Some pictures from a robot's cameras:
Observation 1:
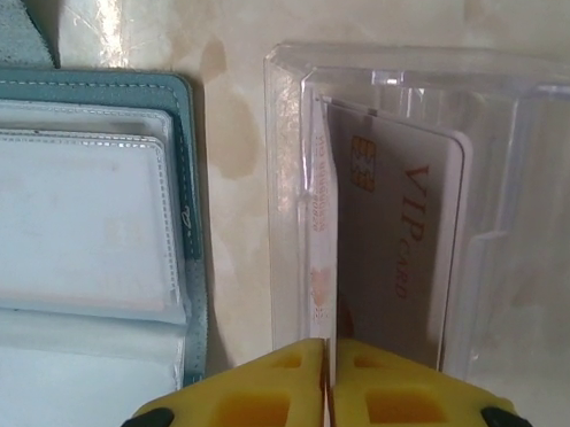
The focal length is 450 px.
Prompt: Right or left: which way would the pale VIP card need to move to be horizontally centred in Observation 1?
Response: Left.

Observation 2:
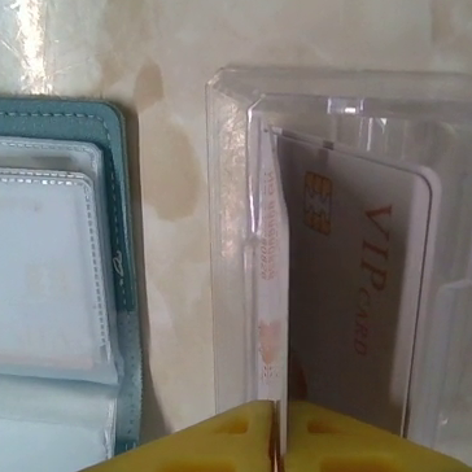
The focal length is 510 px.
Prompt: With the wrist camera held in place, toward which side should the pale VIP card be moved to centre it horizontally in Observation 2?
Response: Left.

